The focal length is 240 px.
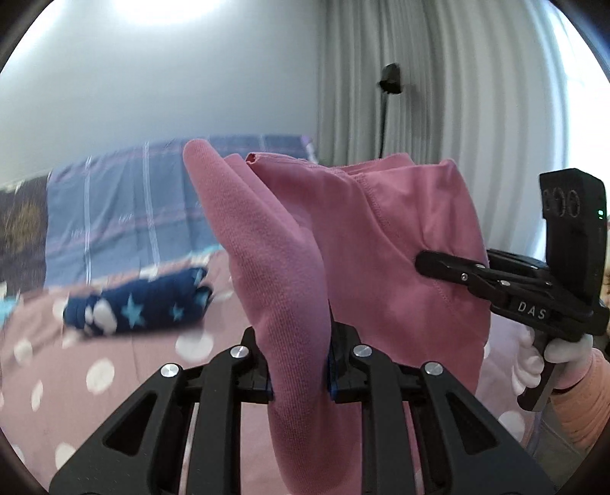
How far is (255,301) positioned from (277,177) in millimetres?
90

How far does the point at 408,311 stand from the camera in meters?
0.164

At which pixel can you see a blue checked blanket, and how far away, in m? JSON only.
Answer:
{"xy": [126, 213], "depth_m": 0.768}

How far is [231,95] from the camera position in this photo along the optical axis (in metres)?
1.085

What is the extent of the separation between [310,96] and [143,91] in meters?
1.096

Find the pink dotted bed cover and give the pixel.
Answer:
(114, 373)

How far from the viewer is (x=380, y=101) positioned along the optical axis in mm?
1134

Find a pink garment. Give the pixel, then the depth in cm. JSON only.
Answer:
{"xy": [342, 244], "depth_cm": 16.1}

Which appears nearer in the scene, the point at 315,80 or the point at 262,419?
the point at 262,419

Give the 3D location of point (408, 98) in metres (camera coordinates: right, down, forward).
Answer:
(0.565, -0.802, 0.983)

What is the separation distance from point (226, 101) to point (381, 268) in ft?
4.343

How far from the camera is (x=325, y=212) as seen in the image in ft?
0.527

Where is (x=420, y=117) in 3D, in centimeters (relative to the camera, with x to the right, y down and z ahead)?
(61.5, -68.1, 98.3)

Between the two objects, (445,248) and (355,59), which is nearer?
(445,248)

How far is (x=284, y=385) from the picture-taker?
0.072 meters

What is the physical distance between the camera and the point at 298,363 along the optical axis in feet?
0.243

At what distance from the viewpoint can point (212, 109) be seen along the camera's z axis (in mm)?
1047

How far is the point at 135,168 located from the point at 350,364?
44.24 inches

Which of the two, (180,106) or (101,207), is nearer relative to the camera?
(101,207)

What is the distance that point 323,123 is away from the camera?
1.505 meters
